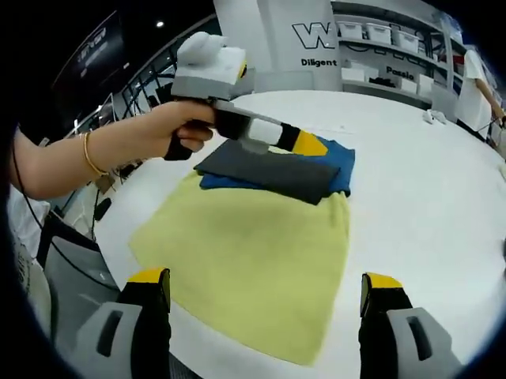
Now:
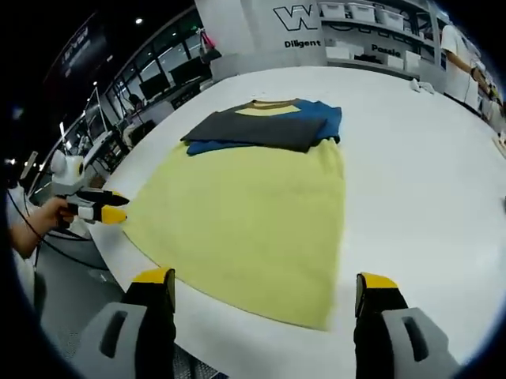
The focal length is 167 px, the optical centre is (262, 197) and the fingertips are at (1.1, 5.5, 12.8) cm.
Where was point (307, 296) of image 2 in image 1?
[301, 339]
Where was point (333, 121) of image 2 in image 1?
[346, 169]
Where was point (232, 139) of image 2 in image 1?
[245, 178]
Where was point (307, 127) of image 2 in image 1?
[320, 177]
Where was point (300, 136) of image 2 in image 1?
[312, 187]
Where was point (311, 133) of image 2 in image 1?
[323, 184]
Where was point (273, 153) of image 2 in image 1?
[283, 201]
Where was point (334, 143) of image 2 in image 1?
[345, 197]
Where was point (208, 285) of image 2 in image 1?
[212, 318]
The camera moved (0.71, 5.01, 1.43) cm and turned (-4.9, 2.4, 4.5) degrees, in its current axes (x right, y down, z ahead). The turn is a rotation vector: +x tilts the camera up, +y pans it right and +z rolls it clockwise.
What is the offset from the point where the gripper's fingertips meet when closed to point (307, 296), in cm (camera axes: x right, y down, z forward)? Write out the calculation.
In image 1: (301, 339)
Lens distortion: too large to triangulate
Estimated depth ≈ 12.2 cm
Right of the camera ≈ 3.9 cm
Down from the camera ≈ 8.5 cm
From the fingertips = (right, down, depth) − fingertips = (3.9, 8.5, 12.2) − (1.1, 5.5, 12.8) = (2.8, 3.0, -0.6) cm
Between the fingers? no
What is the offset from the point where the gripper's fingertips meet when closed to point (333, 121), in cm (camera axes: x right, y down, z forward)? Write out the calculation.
In image 1: (346, 169)
Lens distortion: too large to triangulate
Estimated depth ≈ 26.2 cm
Right of the camera ≈ 12.9 cm
Down from the camera ≈ -14.0 cm
From the fingertips = (right, down, depth) − fingertips = (12.9, -14.0, 26.2) − (1.1, 5.5, 12.8) = (11.8, -19.5, 13.4) cm
Between the fingers? no
